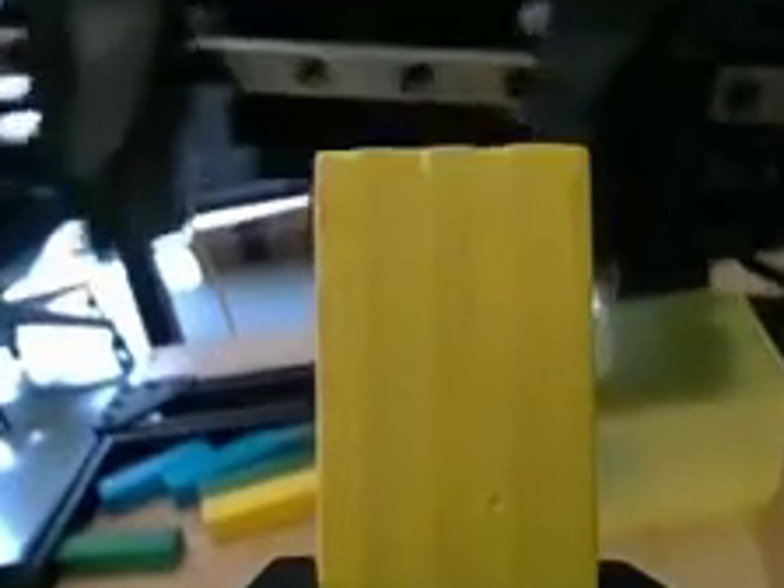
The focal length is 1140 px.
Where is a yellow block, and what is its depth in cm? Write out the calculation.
Location: (453, 225)
Edge pixels: (320, 567), (593, 564)
Size in pixels = √((593 − 320)² + (567 − 564)²) = 273 px
Physical size ≈ 2.3 cm
Depth = focal length × physical size ÷ size in pixels = 1140 × 2.3 ÷ 273 = 9.6 cm
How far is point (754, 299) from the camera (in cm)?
70.1
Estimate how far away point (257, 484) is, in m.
0.675
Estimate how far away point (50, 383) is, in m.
3.152
